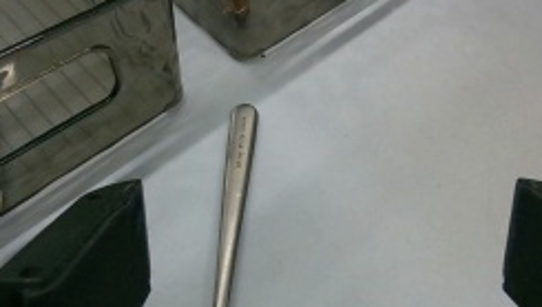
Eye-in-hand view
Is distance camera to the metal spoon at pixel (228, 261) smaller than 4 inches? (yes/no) no
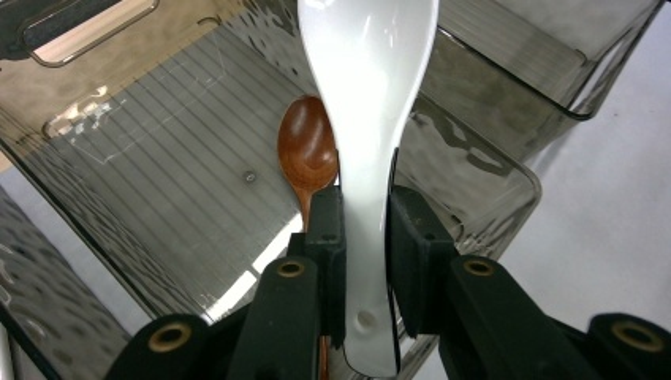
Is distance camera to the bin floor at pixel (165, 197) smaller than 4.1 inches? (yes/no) no
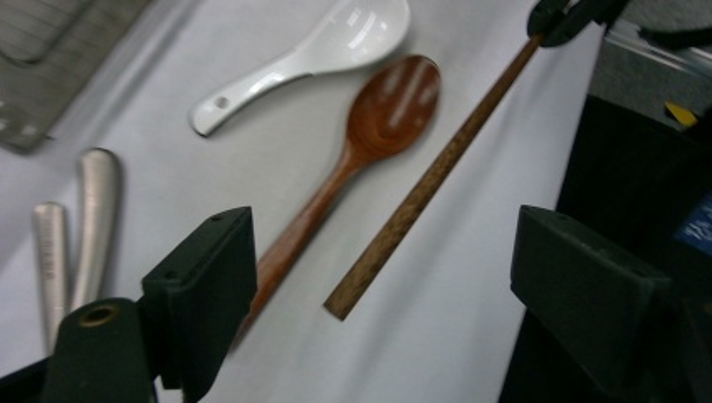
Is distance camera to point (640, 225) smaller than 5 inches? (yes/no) no
